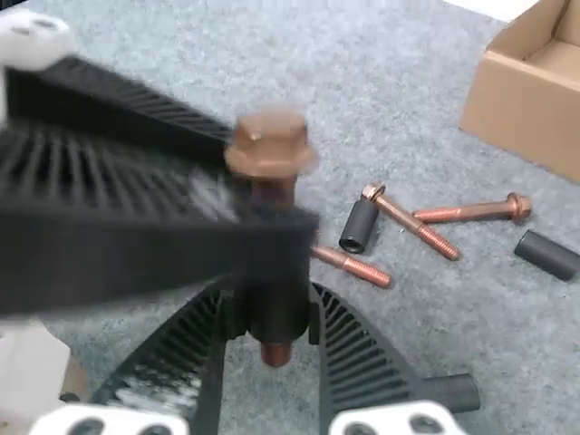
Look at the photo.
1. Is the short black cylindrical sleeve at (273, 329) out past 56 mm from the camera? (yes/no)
yes
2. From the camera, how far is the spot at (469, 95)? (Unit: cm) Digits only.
31.4
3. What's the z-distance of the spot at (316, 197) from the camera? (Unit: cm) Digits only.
30.0
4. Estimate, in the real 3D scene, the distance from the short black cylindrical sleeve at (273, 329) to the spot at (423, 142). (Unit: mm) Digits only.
255
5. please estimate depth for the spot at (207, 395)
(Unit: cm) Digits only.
8.9
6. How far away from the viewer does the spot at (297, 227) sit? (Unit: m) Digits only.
0.094
